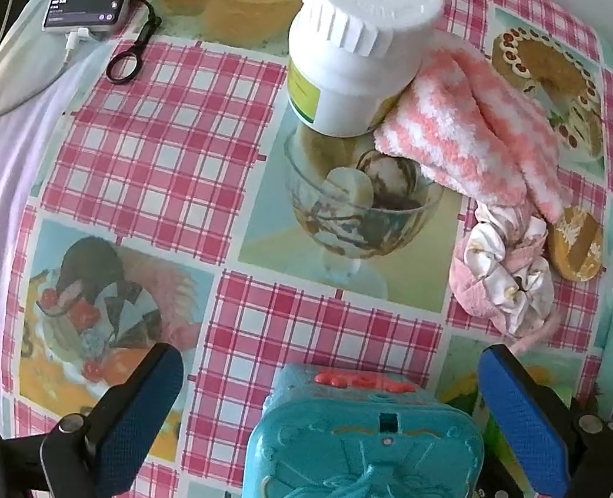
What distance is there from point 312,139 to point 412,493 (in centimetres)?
17.5

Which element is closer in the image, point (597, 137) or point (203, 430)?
point (203, 430)

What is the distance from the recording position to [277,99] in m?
0.196

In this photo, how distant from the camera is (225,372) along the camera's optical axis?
17.9cm

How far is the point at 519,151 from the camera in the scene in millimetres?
159

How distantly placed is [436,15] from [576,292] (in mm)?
197

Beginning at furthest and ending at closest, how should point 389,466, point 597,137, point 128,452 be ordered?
point 597,137
point 389,466
point 128,452

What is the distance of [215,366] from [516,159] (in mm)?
192

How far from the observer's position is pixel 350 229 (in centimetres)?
19.1

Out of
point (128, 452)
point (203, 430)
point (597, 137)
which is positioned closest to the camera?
point (128, 452)

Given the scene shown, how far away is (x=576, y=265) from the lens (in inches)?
6.88

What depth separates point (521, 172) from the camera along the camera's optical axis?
16.4 cm

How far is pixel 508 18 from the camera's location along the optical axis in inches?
8.14

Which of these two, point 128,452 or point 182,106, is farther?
point 182,106

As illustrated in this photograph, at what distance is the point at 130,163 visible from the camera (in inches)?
7.22

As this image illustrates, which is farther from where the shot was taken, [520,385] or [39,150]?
[39,150]

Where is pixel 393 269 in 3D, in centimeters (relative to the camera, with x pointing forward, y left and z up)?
(18.9, -4.6, -1.1)

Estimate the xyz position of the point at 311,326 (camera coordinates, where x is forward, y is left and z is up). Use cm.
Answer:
(18.4, -0.2, -4.0)

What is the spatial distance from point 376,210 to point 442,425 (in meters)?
0.121

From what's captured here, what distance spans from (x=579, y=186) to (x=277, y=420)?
24.4 cm

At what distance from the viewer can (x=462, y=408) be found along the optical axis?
0.181 meters

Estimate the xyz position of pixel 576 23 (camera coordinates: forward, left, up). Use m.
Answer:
(0.213, -0.245, 0.209)

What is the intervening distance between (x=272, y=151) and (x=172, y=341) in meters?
0.115
